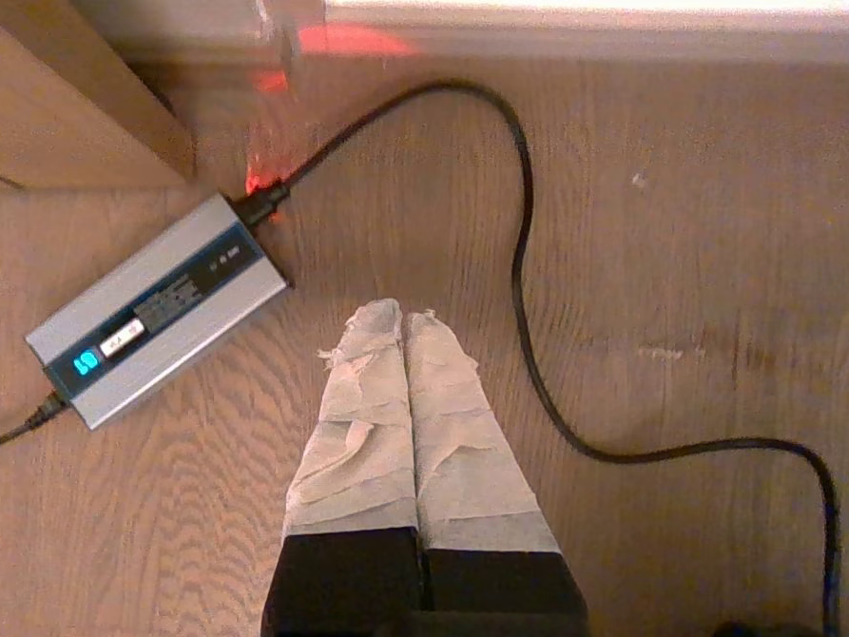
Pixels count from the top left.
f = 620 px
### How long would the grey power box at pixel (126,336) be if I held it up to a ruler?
21.0 cm.

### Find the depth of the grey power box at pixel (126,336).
The depth is 52.2 cm.

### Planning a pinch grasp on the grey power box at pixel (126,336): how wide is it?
It measures about 10.1 cm.

